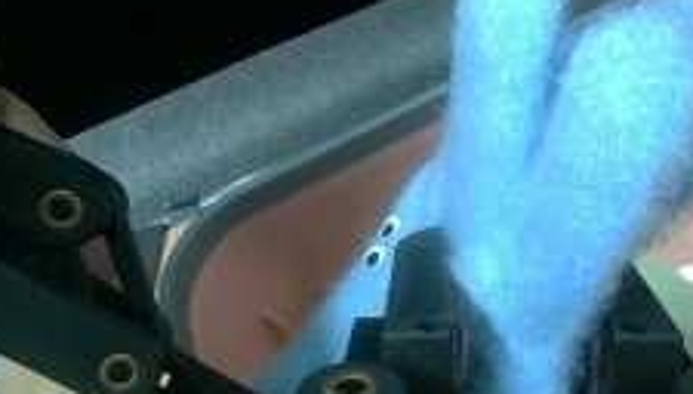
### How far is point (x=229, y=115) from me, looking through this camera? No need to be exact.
Its depth is about 4 feet.

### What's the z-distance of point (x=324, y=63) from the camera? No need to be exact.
The depth is 4 feet.

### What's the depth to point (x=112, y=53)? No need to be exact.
I'd say 4 feet.

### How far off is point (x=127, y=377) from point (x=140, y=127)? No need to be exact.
approx 4 feet

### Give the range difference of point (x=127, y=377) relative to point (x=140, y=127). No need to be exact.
I'd say -4 feet.

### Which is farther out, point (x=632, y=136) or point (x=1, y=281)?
Point (x=1, y=281) is deeper.

